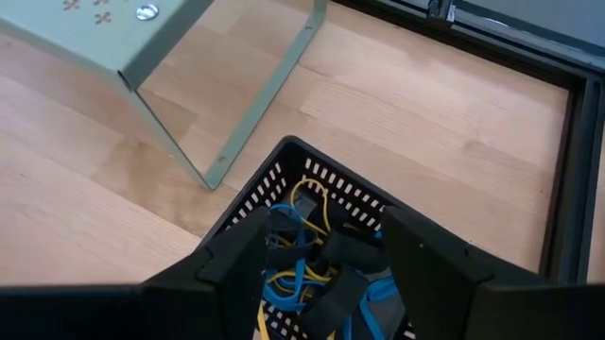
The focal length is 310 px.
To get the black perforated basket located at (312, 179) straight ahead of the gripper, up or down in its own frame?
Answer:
Down.
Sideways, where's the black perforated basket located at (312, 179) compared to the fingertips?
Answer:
Left by 0.2cm.
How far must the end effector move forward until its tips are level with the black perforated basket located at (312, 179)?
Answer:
12.2cm.
